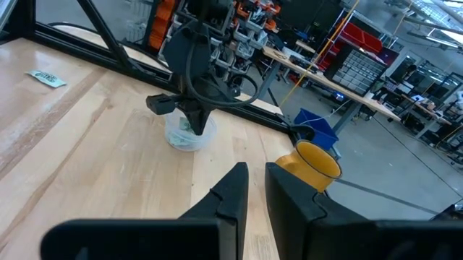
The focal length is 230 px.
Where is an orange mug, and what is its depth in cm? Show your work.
Pixel: (302, 162)
Opposite edges: (292, 152), (334, 179)
Span in the image = √((334 - 292)² + (179 - 152)²) = 50 px
Real span ≈ 9.3 cm
Distance = focal length × real span / span in the image = 230 × 9.3 / 50 = 42.8 cm
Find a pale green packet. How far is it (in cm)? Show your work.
Pixel: (45, 78)
Opposite edges: (32, 70), (61, 85)
Span in the image = √((61 - 32)² + (85 - 70)²) = 33 px
Real span ≈ 6.2 cm
Distance = focal length × real span / span in the image = 230 × 6.2 / 33 = 43.2 cm
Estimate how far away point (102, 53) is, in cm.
58.0
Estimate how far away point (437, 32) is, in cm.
471.0
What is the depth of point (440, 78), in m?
4.833
